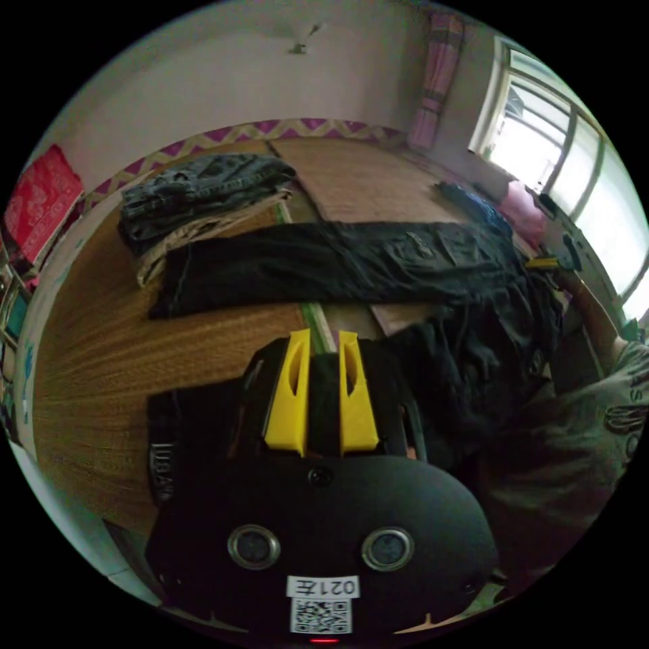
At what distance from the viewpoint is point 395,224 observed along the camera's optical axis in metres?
0.415

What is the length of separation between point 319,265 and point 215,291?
6.57 inches

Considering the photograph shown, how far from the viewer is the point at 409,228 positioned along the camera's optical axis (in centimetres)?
41.4

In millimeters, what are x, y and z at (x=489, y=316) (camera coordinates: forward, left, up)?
(286, -302, 25)

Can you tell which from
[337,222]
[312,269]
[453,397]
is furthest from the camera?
[337,222]

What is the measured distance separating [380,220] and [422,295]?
247mm

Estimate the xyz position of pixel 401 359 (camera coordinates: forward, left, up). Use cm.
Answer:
(24.4, -9.7, -4.0)

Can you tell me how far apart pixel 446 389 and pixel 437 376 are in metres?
0.022

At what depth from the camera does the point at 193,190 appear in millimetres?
224

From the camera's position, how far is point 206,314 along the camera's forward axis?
9.46 inches

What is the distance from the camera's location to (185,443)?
0.150 meters

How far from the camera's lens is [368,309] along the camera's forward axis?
0.975ft

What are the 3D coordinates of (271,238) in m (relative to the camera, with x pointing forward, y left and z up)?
(0.311, 0.103, 0.164)

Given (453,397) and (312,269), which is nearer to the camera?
(453,397)

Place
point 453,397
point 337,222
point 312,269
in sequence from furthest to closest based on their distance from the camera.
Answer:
point 337,222
point 312,269
point 453,397

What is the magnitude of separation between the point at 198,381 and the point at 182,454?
90 millimetres

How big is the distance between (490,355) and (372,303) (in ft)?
0.752

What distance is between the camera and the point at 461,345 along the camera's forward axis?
253 millimetres

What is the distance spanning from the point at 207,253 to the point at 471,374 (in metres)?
0.474

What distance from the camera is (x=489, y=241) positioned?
1.536 ft

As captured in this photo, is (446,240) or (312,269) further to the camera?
(446,240)

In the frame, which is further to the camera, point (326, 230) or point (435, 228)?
point (435, 228)

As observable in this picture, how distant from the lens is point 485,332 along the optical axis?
0.904 feet
